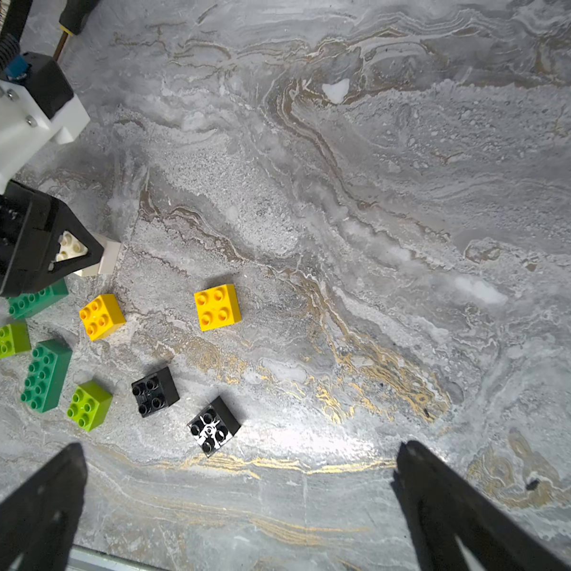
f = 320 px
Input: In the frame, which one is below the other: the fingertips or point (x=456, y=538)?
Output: point (x=456, y=538)
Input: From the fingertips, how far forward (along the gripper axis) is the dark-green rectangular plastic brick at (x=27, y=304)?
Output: 23.1 cm
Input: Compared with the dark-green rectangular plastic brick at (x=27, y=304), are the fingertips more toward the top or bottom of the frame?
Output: bottom
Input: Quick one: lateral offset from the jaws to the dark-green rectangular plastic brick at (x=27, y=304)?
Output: left by 23.7 cm
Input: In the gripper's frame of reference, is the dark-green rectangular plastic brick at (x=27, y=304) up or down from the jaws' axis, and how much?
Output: down by 8.8 cm
